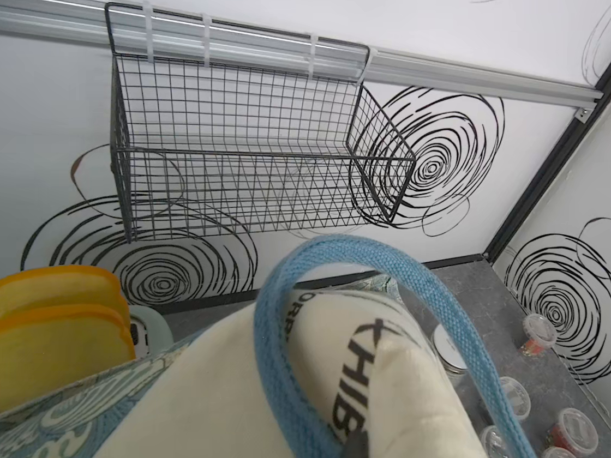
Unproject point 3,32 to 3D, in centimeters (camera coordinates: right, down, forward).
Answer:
(-26.2, -16.4, 39.7)

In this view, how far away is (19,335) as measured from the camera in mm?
349

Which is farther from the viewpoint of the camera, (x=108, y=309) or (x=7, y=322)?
(x=108, y=309)

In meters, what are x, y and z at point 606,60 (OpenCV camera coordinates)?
(0.547, -0.289, 0.579)

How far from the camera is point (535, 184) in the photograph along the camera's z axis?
750 millimetres

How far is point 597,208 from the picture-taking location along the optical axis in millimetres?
645

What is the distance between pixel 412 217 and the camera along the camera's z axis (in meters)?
0.73

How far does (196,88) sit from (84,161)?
0.554 ft

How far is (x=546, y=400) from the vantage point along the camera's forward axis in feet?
2.02

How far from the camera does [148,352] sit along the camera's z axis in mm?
427

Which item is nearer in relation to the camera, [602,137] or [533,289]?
[602,137]

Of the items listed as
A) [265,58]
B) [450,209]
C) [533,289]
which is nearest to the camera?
[265,58]

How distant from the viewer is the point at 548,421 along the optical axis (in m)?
0.59

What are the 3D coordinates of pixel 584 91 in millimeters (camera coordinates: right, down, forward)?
(513, -239, 594)

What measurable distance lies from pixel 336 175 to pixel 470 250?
0.47 metres

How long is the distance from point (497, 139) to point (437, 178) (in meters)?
0.13

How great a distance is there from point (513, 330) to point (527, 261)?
0.620ft

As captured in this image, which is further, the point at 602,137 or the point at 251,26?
the point at 602,137

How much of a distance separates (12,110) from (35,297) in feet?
0.64

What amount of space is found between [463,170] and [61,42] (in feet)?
1.99

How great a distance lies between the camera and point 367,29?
1.490 ft

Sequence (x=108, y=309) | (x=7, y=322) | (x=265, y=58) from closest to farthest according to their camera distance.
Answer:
(x=7, y=322) → (x=108, y=309) → (x=265, y=58)

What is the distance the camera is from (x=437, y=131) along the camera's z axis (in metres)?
0.60
